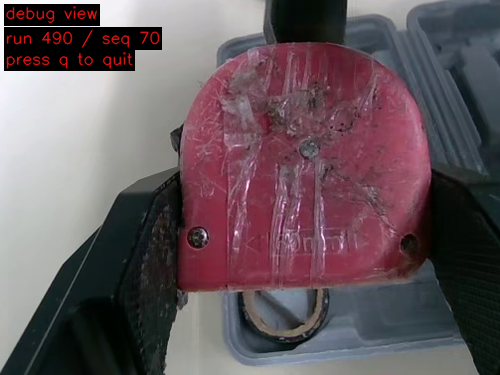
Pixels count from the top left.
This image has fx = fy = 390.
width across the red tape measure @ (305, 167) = 0.06 metres.
